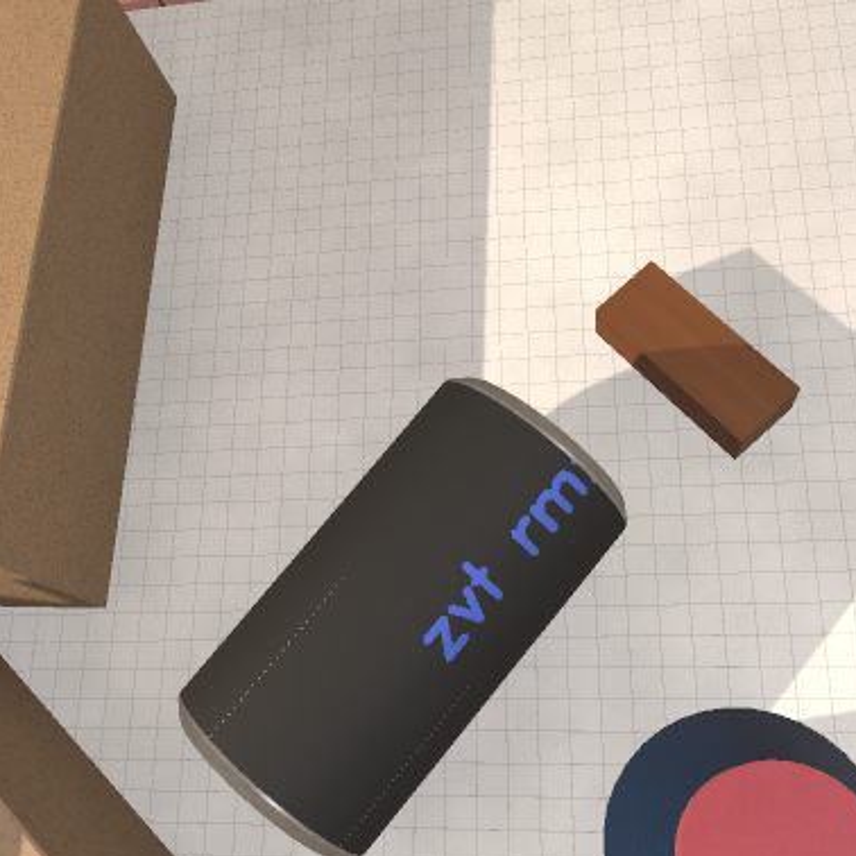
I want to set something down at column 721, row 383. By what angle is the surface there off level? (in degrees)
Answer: 0 degrees.
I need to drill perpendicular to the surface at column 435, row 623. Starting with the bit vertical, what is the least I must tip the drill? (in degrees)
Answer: 28 degrees.
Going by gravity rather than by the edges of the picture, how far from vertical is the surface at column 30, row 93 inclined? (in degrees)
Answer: 90 degrees.
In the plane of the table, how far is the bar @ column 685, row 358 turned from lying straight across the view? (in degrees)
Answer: 49 degrees.
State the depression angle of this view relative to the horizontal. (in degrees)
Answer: 69 degrees.
